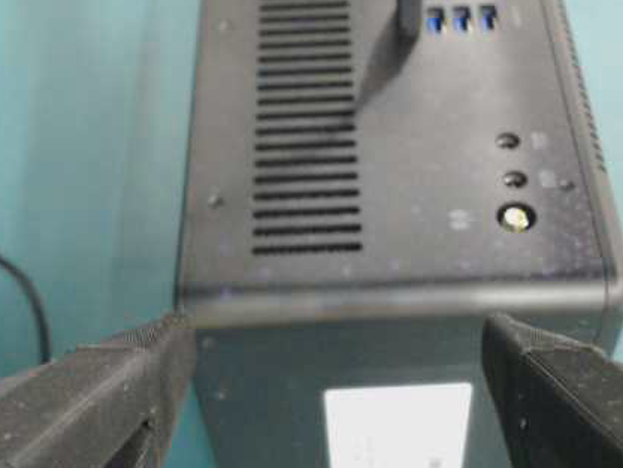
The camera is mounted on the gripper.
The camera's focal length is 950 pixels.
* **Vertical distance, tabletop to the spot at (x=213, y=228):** 0.198 m.
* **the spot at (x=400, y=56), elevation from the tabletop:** 0.203 m.
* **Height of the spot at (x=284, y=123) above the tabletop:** 0.201 m.
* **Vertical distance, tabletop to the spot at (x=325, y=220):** 0.199 m.
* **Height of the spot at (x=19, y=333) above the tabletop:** 0.000 m.
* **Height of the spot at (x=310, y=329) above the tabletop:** 0.187 m.
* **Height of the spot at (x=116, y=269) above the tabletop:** 0.000 m.
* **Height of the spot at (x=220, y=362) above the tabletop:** 0.174 m.
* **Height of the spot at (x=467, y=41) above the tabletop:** 0.203 m.
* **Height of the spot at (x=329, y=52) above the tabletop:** 0.203 m.
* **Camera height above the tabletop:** 0.389 m.
